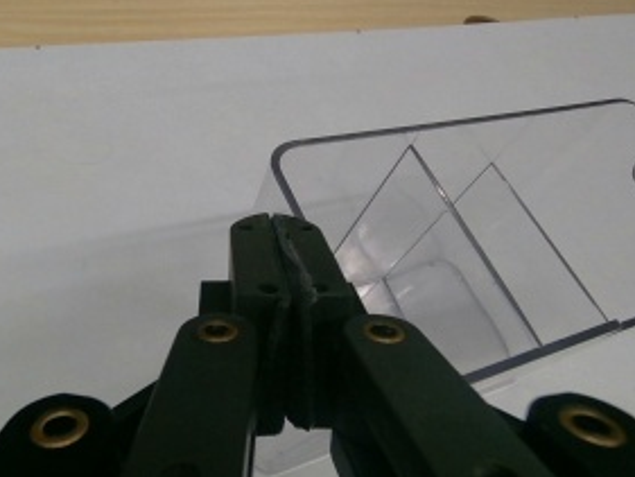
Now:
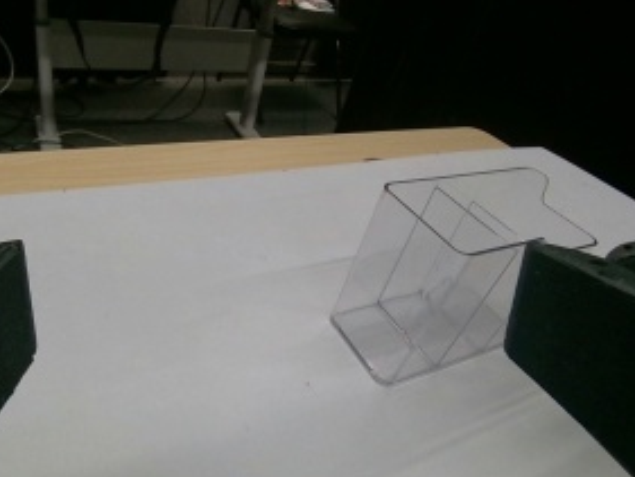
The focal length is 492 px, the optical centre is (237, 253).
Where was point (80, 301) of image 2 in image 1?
[49, 240]
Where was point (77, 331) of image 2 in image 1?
[42, 290]
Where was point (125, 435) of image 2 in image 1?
hidden
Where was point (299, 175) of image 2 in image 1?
[380, 41]
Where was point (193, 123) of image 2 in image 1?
out of view
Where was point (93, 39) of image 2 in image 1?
out of view
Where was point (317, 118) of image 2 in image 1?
out of view
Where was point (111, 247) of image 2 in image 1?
[102, 148]
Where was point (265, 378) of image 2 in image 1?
hidden
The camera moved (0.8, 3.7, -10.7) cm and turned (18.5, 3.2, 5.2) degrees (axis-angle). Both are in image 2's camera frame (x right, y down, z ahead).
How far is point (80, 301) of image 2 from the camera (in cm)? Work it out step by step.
In image 1: (49, 240)
Lens distortion: small
Without the rotation = (49, 240) rotated by (-18.5, -3.2, -5.2) degrees = (13, 425)
Shift in y = 425 − 301 = 124 px
Pixels from centre = 425 − 253 = 172 px
Depth = (focal length × move down − pixels from centre × move ahead) ÷ shift = (492 × 3.7 − 172 × (-10.7)) ÷ 124 = (1820.4 − (-1840.4)) ÷ 124 = 3660.8 ÷ 124 = 29.5 cm
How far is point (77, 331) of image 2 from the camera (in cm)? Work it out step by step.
In image 1: (42, 290)
Lens distortion: small
Without the rotation = (42, 290) rotated by (-18.5, -3.2, -5.2) degrees = (2, 485)
Shift in y = 485 − 331 = 154 px
Pixels from centre = 485 − 253 = 232 px
Depth = (focal length × move down − pixels from centre × move ahead) ÷ shift = (492 × 3.7 − 232 × (-10.7)) ÷ 154 = (1820.4 − (-2482.4)) ÷ 154 = 4302.8 ÷ 154 = 27.9 cm
